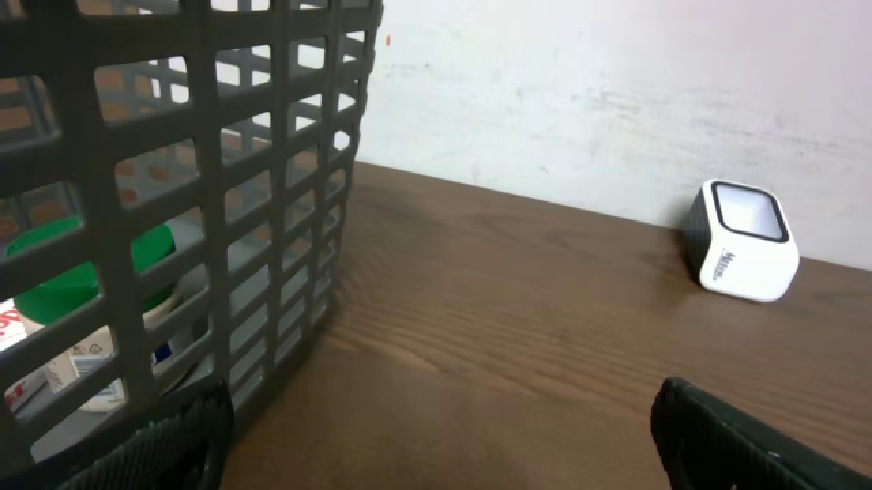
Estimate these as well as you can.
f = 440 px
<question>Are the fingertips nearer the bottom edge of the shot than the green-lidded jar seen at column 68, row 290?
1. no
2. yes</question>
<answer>2</answer>
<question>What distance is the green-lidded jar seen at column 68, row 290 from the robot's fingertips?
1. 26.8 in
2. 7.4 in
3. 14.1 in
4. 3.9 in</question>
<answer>2</answer>
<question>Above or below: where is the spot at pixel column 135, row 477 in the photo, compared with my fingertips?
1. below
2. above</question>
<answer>1</answer>
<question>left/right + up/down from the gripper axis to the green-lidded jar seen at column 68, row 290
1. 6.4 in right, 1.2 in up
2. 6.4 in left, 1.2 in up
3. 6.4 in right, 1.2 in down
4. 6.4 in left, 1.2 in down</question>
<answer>4</answer>
